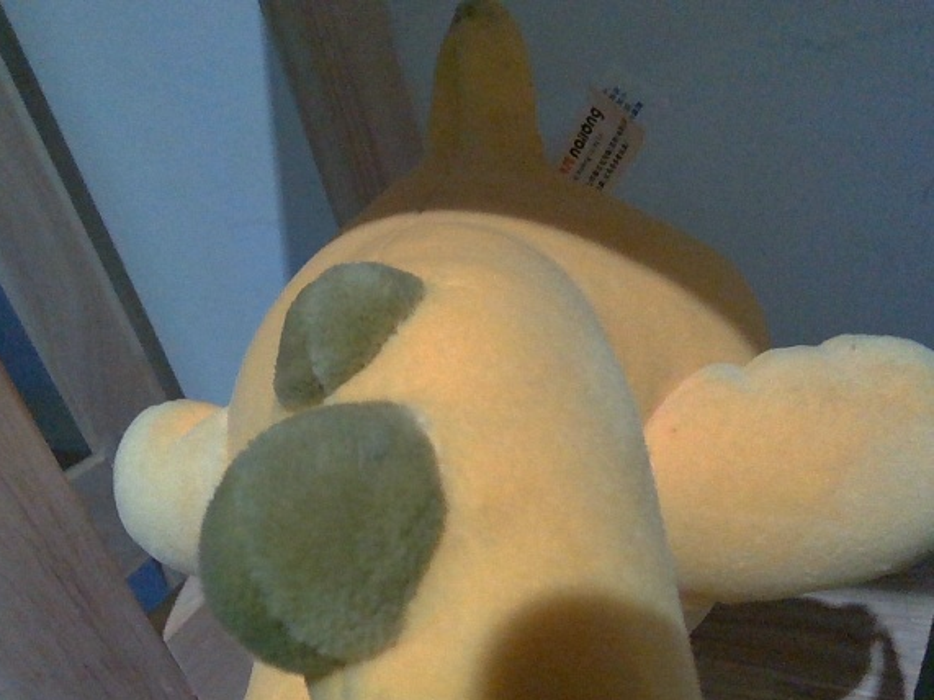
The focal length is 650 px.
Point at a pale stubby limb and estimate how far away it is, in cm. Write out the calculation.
Pixel: (803, 458)
Opposite edges: (776, 351), (835, 585)
Size in the image = √((835 − 776)² + (585 − 351)²) = 241 px
Actual size ≈ 4.1 cm
Depth = focal length × actual size / size in the image = 650 × 4.1 / 241 = 11.1 cm
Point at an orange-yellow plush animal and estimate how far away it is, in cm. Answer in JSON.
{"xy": [542, 409], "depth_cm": 6.8}
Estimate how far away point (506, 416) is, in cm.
6.5
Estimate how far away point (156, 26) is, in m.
0.387
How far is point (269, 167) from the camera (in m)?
0.400
